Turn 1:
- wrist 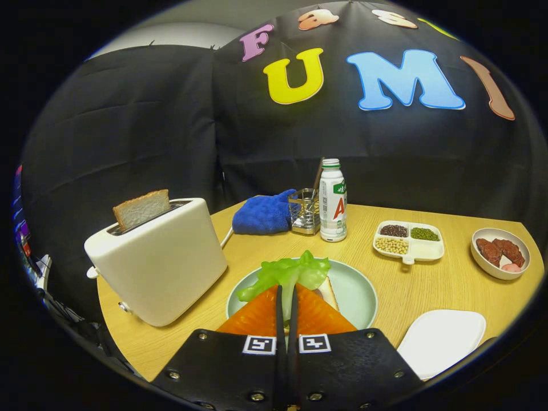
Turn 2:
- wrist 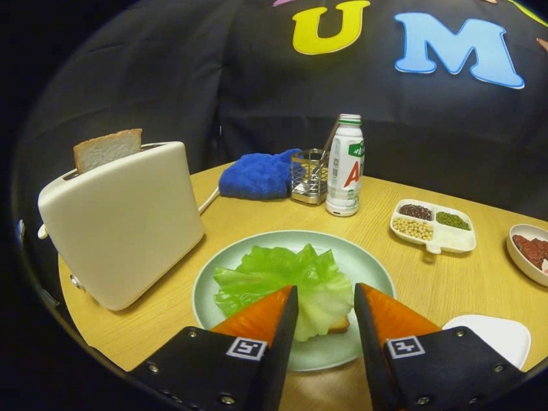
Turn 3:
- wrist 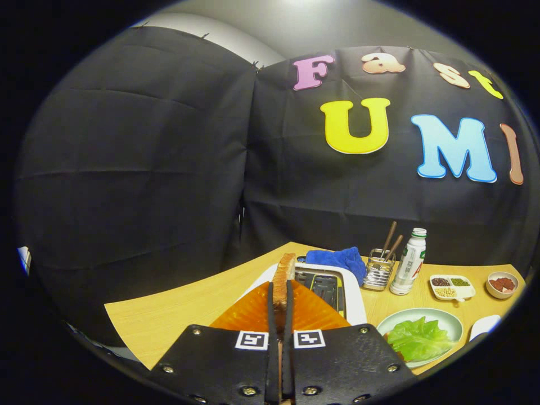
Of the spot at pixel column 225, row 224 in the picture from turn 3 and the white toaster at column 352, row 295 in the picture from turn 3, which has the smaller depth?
The white toaster at column 352, row 295 in the picture from turn 3

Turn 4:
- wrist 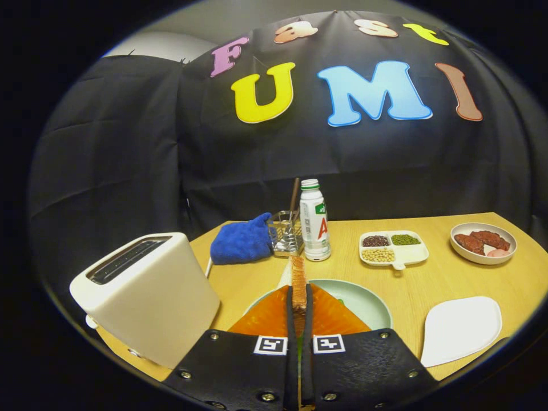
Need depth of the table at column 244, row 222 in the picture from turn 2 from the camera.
389 millimetres

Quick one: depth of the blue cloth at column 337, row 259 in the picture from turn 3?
471 millimetres

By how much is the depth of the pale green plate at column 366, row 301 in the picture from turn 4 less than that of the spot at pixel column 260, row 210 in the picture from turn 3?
743 millimetres

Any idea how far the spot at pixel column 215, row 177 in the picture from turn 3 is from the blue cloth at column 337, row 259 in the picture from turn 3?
692 millimetres

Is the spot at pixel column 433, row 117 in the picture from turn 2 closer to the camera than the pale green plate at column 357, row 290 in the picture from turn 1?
No

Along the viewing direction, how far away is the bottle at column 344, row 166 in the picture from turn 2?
337 millimetres

